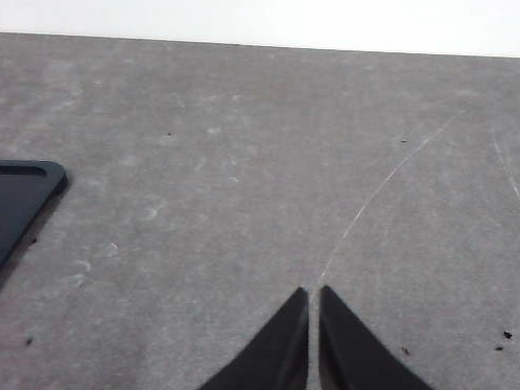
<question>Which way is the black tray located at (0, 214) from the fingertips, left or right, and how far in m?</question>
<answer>Left by 0.211 m.</answer>
